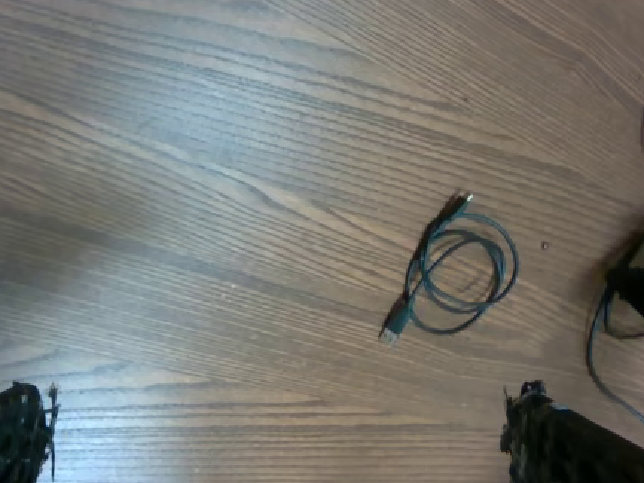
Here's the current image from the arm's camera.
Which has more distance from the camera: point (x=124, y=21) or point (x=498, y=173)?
point (x=498, y=173)

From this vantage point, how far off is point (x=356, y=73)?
38.2 cm

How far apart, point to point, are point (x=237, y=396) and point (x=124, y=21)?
29.3 cm

